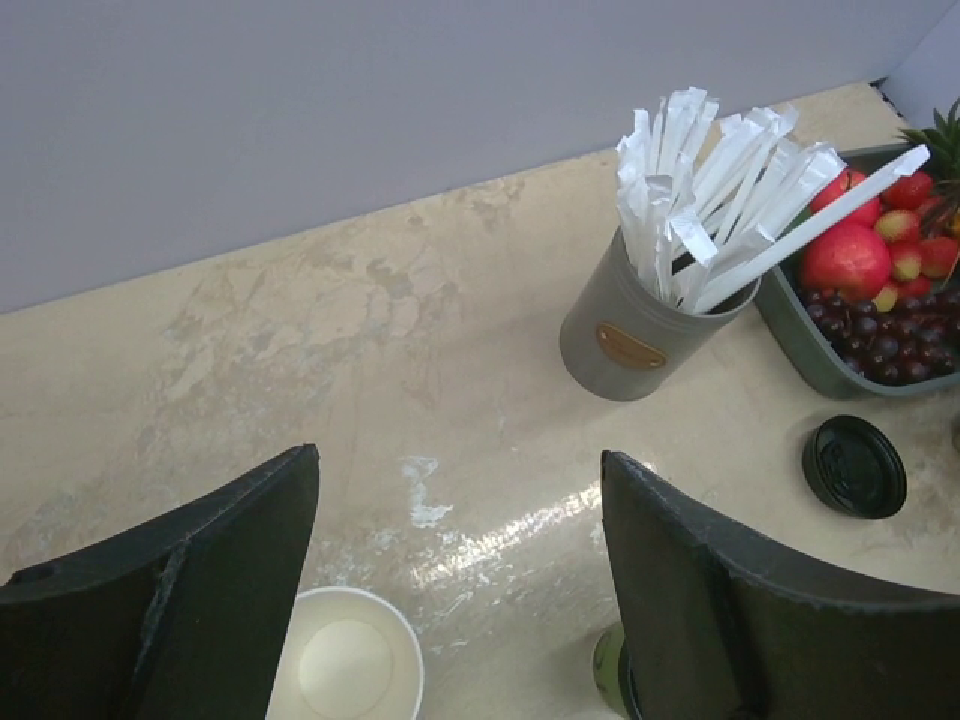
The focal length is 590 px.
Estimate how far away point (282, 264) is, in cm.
52.3
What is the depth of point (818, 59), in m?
0.68
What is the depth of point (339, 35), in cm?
39.0
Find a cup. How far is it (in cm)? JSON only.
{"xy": [624, 338], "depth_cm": 43.1}
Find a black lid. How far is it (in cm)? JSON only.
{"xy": [855, 471], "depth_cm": 51.6}
